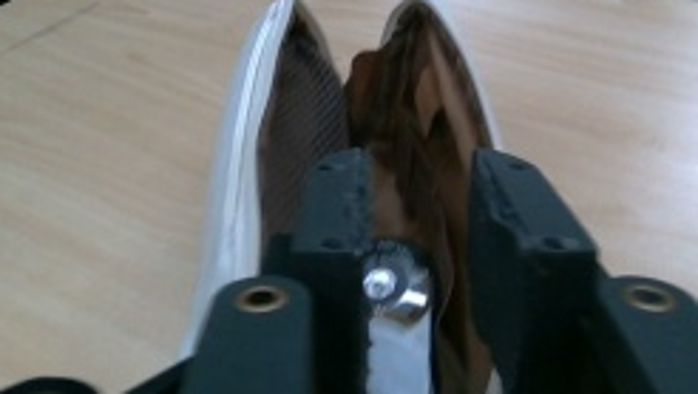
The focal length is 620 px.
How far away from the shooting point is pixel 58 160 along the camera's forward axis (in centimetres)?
35.7

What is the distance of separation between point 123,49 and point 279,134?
10.12 inches

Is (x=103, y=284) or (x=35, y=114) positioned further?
(x=35, y=114)

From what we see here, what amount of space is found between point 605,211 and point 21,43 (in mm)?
422

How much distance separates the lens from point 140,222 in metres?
0.316

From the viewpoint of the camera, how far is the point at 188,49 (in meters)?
0.439

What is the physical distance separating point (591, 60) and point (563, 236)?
357 millimetres

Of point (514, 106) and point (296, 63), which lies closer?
point (296, 63)

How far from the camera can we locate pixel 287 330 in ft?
0.216

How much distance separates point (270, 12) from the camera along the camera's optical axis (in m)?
0.241

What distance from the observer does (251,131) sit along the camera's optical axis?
17.5 cm

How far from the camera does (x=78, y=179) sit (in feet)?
1.126

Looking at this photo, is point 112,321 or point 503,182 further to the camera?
point 112,321

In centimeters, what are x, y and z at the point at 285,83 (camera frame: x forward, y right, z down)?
(26.6, -2.8, -4.9)

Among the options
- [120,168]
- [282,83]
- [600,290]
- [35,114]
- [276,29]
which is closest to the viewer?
[600,290]

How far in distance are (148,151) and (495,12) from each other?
0.875 feet

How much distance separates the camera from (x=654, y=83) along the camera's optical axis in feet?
1.223

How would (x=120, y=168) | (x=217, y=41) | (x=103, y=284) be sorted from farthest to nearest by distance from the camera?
(x=217, y=41), (x=120, y=168), (x=103, y=284)

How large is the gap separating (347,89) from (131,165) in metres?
0.135

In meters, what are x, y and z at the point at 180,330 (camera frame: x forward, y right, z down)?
(0.268, -0.072, 0.056)

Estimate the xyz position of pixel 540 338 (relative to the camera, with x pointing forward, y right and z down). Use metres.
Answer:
(0.077, 0.024, 0.017)

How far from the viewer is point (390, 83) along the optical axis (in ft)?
0.974

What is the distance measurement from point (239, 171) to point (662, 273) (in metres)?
0.202
